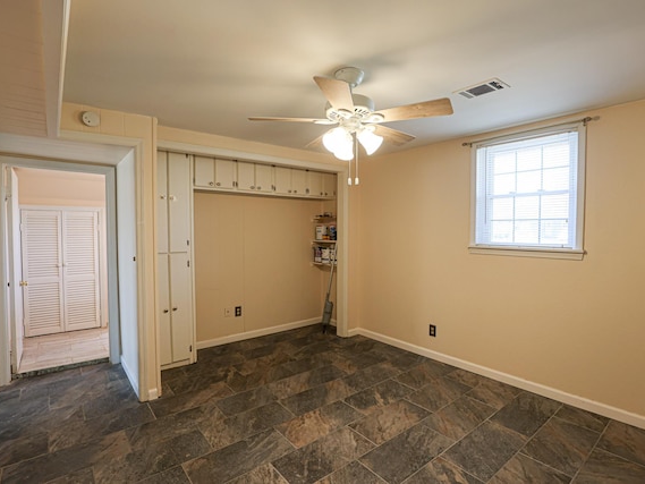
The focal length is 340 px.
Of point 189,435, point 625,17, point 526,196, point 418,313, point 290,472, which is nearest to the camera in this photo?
point 625,17

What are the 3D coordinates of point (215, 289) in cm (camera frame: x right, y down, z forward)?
(-130, 58, 427)

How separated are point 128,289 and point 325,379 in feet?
6.64

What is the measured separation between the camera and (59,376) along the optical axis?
347cm

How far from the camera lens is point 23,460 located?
2184 mm

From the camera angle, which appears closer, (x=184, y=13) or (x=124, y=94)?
(x=184, y=13)

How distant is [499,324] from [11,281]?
4625mm

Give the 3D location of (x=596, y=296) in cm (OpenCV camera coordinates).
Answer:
(212, 42, 256)

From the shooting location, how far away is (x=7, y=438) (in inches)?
95.4

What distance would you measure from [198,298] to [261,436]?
2159 mm

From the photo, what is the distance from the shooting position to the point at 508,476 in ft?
6.38

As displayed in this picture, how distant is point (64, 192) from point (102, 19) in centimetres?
434

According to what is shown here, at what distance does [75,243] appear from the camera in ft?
16.6

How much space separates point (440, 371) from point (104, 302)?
4912 mm

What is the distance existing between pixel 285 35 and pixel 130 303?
265 cm

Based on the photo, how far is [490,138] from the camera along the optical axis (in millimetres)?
3150

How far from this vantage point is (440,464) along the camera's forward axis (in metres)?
2.07

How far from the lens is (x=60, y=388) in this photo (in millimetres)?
3210

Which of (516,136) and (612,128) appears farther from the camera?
(516,136)

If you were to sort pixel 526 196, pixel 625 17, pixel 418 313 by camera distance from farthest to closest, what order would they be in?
pixel 418 313
pixel 526 196
pixel 625 17

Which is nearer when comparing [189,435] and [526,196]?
[189,435]

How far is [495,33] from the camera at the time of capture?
1606 mm

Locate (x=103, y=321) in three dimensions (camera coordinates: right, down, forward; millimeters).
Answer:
(-3305, 1204, 5354)
